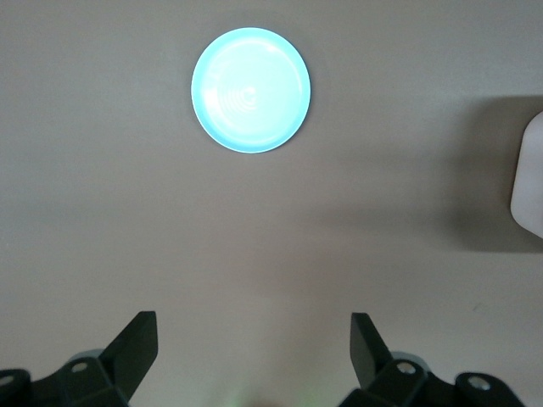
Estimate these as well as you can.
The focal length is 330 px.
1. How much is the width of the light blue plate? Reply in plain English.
The breadth of the light blue plate is about 185 mm.
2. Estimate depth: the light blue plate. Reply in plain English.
The light blue plate has a depth from the camera of 521 mm.
